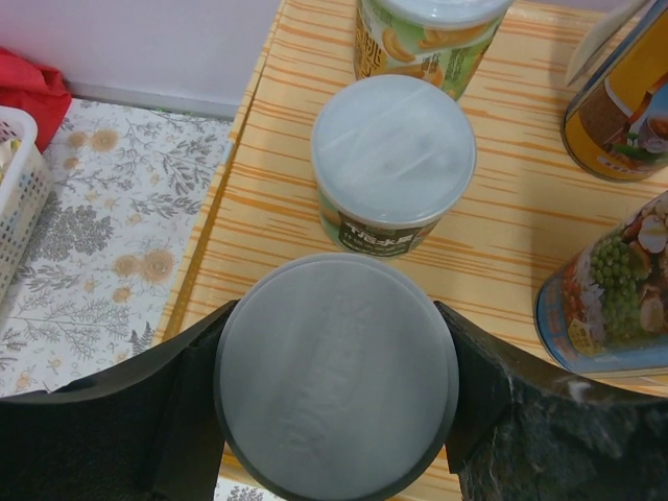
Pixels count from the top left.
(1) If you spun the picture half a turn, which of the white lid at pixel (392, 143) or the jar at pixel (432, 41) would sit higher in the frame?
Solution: the white lid
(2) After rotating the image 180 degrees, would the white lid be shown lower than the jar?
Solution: no
